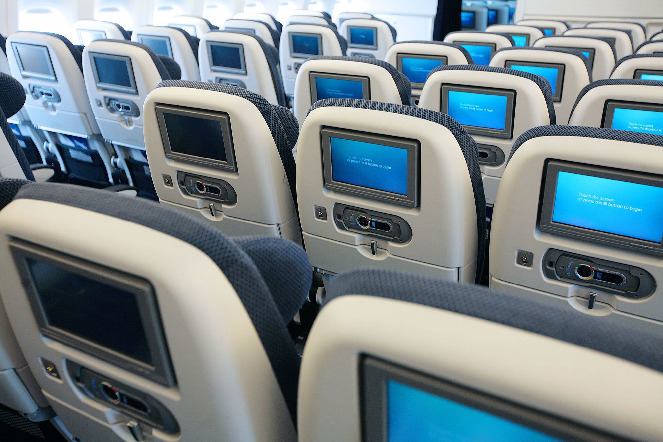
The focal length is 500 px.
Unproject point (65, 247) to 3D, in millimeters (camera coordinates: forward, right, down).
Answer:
(800, -425, 43)

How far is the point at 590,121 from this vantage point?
6.75 ft

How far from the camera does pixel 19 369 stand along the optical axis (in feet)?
4.22

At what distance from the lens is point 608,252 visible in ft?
4.59

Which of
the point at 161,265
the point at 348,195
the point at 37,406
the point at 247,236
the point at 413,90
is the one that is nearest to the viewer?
the point at 161,265

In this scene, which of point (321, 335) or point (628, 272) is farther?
point (628, 272)

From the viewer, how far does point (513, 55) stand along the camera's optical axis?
10.4 ft

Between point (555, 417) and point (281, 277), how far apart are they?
0.65 meters

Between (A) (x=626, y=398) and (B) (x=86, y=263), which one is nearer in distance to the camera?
(A) (x=626, y=398)

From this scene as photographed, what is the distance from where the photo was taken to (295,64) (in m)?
5.42

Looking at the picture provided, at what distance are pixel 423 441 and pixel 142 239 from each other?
0.49 m

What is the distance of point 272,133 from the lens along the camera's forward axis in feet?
6.17

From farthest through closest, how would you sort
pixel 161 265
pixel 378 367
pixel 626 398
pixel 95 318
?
pixel 95 318
pixel 161 265
pixel 378 367
pixel 626 398

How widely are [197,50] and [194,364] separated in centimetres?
506

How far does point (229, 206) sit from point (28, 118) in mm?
3448

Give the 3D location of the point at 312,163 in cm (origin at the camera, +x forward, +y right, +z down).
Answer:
(175, -7, -20)

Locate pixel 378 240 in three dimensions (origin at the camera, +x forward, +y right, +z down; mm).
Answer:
(1826, 171, 72)

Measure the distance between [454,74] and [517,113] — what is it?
34cm

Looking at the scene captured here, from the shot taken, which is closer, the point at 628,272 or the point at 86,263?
the point at 86,263

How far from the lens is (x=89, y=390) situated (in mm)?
1057

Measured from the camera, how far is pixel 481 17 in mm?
11797

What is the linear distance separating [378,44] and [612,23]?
3.58 metres

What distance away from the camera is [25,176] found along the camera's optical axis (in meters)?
2.23
